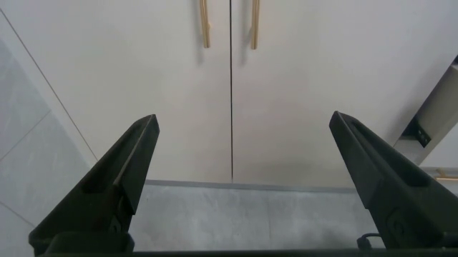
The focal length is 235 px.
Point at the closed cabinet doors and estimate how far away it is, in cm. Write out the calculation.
Pixel: (300, 107)
Edges: (232, 93), (428, 93)
Span in pixels = 428 − 232 = 196 px
Actual span ≈ 36.9 cm
Distance from the camera = focal length × actual span ÷ span in pixels = 235 × 36.9 ÷ 196 = 44.2 cm
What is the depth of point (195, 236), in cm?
67.2
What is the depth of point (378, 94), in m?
0.439
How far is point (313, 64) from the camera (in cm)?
40.3
